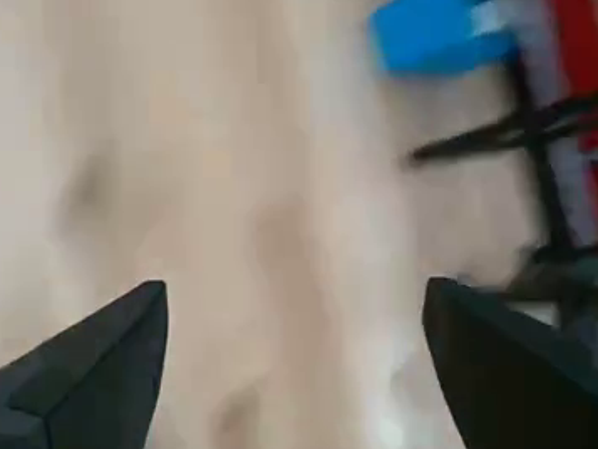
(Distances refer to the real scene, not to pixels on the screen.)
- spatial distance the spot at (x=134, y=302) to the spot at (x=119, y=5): 19.4 centimeters
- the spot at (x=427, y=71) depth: 41.8 centimeters
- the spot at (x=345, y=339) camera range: 31.3 centimeters
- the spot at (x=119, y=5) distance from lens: 23.8 centimeters
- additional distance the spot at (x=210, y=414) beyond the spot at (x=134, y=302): 14.8 centimeters
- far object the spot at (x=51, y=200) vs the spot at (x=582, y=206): the spot at (x=582, y=206)
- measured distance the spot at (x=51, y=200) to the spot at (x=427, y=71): 30.9 centimeters
